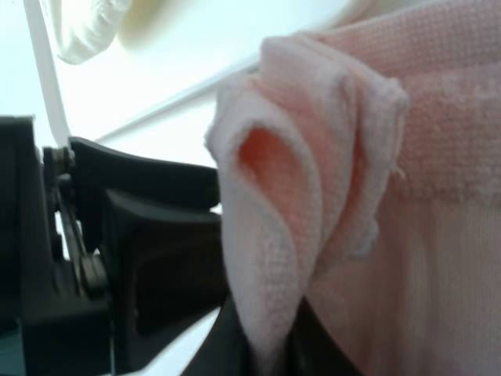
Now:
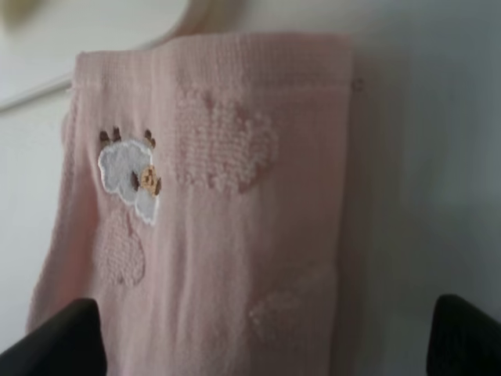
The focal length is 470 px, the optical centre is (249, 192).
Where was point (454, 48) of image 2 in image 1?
out of view
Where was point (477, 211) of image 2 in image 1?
out of view
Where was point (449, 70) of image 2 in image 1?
out of view
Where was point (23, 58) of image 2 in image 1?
[146, 72]
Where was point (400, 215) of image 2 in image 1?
out of view
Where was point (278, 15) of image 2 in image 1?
out of view
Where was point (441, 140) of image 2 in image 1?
out of view
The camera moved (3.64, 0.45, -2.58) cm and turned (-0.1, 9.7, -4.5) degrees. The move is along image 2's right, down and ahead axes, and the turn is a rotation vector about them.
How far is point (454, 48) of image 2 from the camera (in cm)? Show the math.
Match in image 1: out of view, so can't triangulate
Depth ≈ 11.7 cm
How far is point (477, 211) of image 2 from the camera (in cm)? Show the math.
Match in image 1: out of view, so can't triangulate
Depth ≈ 11.9 cm
